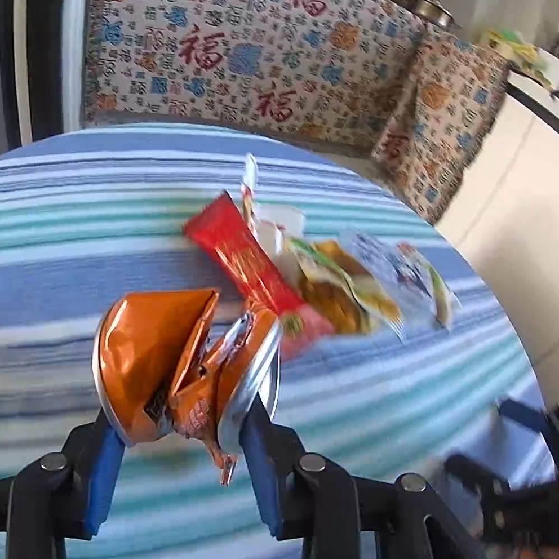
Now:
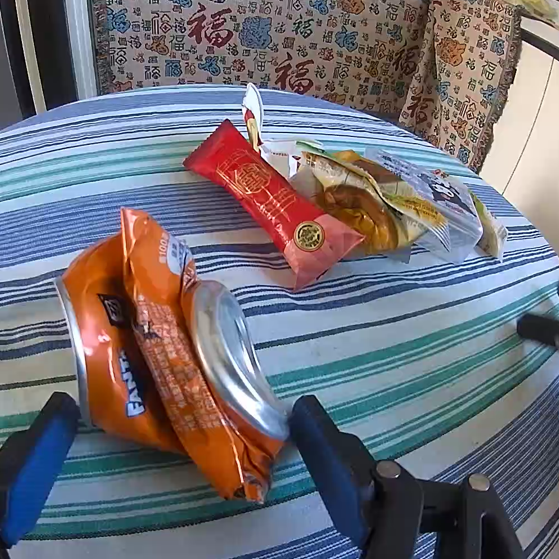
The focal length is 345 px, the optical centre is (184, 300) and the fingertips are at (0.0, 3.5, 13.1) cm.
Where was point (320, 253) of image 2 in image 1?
[298, 339]
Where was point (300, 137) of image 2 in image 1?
[284, 201]
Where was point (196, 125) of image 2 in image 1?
[190, 179]
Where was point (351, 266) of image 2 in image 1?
[320, 344]
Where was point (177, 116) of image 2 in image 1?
[172, 166]
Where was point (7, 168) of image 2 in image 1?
[8, 209]
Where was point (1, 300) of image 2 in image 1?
[26, 361]
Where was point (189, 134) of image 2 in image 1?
[184, 190]
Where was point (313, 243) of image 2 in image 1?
[293, 331]
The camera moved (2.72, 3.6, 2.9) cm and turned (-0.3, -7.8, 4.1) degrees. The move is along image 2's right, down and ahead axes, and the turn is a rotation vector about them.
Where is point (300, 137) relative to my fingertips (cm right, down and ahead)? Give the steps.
Same point in image 1: (284, 201)
Lens distortion: too large to triangulate
Estimated depth ≈ 24.8 cm
Right of the camera ≈ 9.5 cm
Down from the camera ≈ -13.3 cm
From the fingertips = (right, down, depth) - fingertips = (9.5, -13.3, 24.8) - (0.0, 3.5, 13.1) = (9.5, -16.8, 11.7) cm
Between the fingers? no
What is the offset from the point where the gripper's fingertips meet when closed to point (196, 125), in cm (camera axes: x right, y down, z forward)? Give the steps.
Same point in image 1: (190, 179)
Lens distortion: too large to triangulate
Estimated depth ≈ 26.1 cm
Right of the camera ≈ 1.1 cm
Down from the camera ≈ -14.6 cm
From the fingertips = (right, down, depth) - fingertips = (1.1, -14.6, 26.1) - (0.0, 3.5, 13.1) = (1.1, -18.1, 13.0) cm
Between the fingers? no
